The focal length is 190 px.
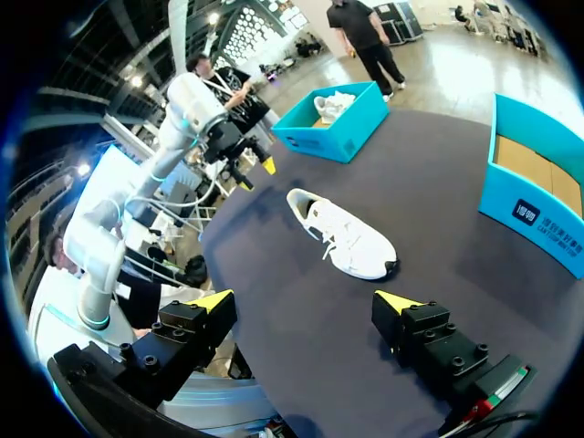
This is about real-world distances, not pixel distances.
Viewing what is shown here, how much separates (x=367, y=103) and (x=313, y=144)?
237 millimetres

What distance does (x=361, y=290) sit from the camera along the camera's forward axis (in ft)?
1.21

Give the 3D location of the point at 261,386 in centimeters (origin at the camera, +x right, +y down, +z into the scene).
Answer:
(-11.4, 42.7, 36.2)

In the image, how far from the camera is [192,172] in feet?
9.35

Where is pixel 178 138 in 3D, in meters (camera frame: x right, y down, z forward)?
(-0.342, -0.233, 0.399)

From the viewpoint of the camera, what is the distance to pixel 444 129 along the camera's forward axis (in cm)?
41.6

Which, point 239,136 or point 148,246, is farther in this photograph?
point 148,246

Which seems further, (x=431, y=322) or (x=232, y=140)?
(x=232, y=140)

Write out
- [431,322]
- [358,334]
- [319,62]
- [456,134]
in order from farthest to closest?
[319,62]
[456,134]
[358,334]
[431,322]

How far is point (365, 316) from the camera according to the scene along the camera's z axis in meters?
0.34

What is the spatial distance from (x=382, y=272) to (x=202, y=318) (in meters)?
0.32

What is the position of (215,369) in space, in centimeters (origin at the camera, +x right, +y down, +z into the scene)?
(-90.7, 147.5, 138.6)

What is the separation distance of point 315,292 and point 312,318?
61 millimetres

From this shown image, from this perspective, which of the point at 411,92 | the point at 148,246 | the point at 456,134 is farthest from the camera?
the point at 148,246

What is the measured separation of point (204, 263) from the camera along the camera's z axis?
2331mm

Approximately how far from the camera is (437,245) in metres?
0.32

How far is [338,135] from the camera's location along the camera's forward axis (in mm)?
507

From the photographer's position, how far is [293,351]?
0.37 meters

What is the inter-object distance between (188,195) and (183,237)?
1.55 m

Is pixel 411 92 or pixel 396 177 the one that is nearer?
pixel 396 177

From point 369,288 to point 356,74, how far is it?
385.8cm

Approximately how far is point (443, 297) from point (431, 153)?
36.9 centimetres

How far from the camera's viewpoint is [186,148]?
441 millimetres
